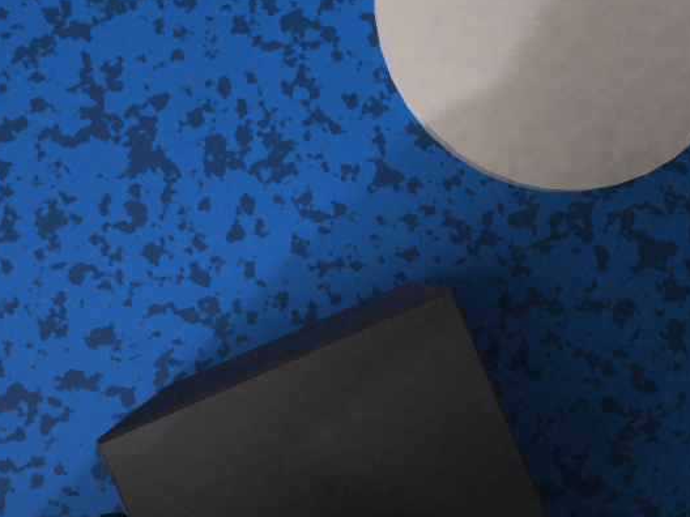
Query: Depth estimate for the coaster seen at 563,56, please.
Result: 5.6 in from the camera.
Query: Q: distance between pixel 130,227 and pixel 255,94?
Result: ~1.7 in
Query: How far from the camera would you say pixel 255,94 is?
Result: Pixel 255,94 sits about 5.6 in away.
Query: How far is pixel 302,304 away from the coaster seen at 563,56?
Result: Best guess: 3.4 in.
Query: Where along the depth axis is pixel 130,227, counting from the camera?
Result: It's about 5.5 in away.
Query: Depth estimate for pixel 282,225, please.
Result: The depth is 5.6 in.
